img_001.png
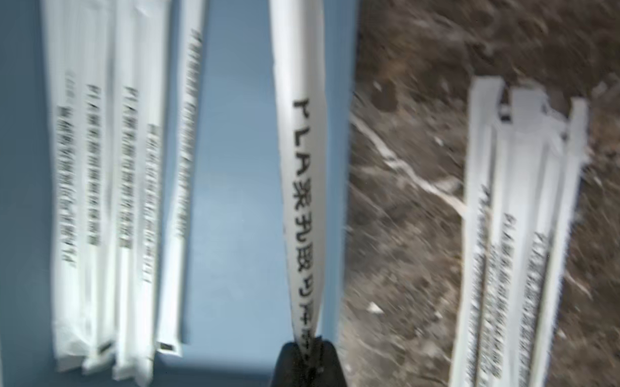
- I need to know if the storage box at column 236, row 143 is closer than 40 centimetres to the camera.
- yes
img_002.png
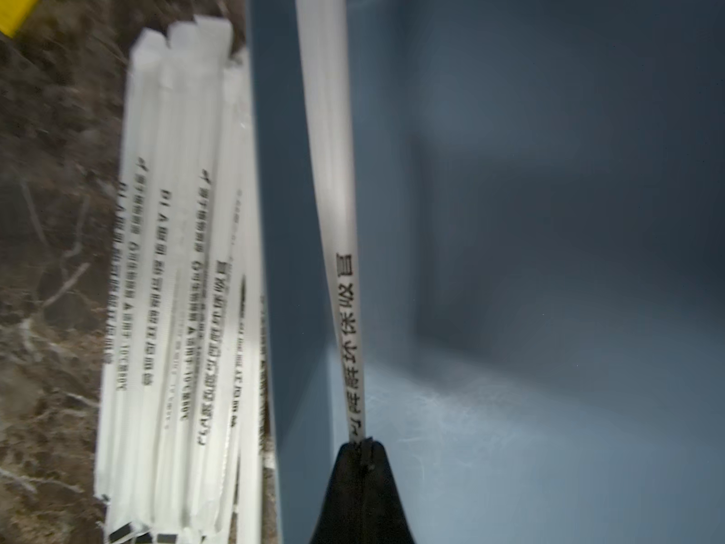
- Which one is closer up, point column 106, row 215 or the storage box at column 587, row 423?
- the storage box at column 587, row 423
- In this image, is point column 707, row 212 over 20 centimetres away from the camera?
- no
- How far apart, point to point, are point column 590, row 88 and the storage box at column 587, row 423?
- 11.5 centimetres
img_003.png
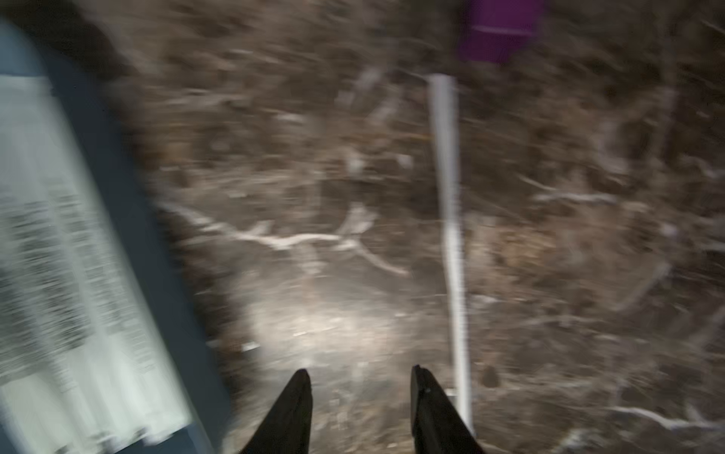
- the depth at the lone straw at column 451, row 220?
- 16.4 centimetres
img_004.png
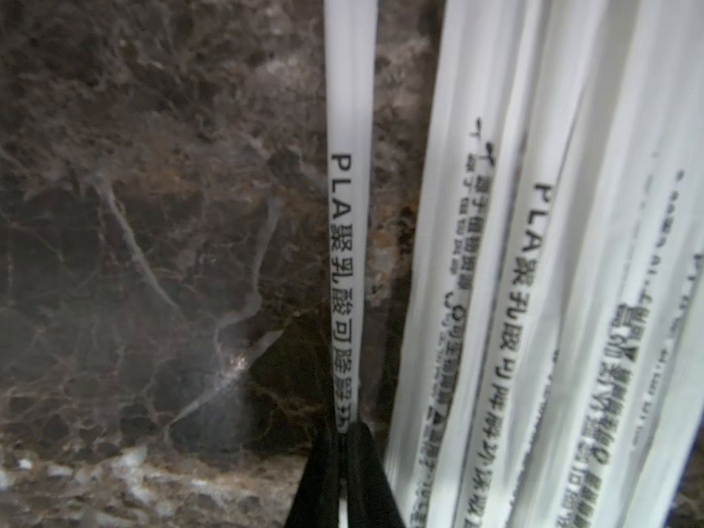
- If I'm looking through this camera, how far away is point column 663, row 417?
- 8.7 centimetres
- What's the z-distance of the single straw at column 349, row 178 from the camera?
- 7.8 centimetres
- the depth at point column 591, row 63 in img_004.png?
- 6.5 centimetres
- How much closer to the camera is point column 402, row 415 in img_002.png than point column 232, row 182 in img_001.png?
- 7.2 centimetres
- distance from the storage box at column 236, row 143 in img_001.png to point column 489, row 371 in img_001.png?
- 19.9 centimetres
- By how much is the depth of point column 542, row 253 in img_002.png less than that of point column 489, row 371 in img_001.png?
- 10.3 centimetres
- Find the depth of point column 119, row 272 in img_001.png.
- 21.4 centimetres
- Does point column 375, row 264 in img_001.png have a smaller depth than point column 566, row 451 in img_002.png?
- no
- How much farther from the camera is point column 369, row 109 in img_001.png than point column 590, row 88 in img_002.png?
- 8.6 centimetres
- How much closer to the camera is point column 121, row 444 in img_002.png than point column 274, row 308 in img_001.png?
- 5.6 centimetres
